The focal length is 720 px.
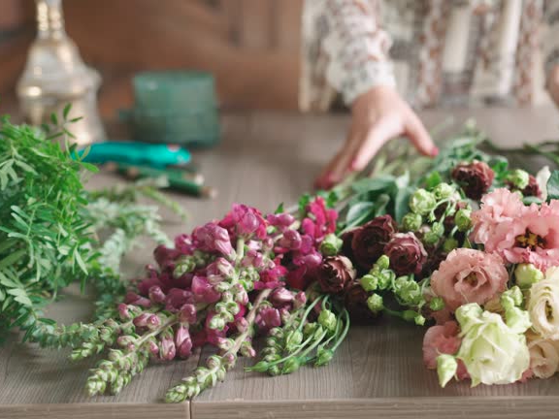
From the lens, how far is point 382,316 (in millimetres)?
702

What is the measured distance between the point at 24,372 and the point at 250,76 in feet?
9.85

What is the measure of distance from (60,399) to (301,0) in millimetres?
2999

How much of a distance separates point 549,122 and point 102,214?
2.84 feet

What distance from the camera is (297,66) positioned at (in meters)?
3.47

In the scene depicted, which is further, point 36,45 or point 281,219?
point 36,45

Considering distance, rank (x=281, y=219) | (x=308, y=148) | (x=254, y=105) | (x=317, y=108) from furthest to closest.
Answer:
(x=254, y=105), (x=317, y=108), (x=308, y=148), (x=281, y=219)

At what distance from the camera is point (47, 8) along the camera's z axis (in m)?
1.20

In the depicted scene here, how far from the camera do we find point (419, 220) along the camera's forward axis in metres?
0.68

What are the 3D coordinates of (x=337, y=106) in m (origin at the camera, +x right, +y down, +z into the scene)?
(0.12, -0.22, 1.51)

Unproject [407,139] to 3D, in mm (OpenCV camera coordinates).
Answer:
(215, -118, 1204)

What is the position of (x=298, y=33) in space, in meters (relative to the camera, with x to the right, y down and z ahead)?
(0.09, -0.85, 3.45)

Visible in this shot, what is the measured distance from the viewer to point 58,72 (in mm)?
1210

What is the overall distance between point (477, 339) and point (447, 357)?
30mm

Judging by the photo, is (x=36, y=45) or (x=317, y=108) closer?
(x=36, y=45)

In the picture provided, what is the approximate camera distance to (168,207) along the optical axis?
40.2 inches

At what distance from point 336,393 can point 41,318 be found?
0.91 ft

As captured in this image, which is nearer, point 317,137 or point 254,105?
point 317,137

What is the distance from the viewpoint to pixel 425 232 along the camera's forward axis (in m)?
0.69

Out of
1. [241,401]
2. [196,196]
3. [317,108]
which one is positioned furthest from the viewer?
[317,108]

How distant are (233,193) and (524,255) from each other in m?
0.55

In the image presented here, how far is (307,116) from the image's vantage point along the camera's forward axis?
57.8 inches

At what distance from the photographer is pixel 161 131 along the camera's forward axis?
1300 millimetres
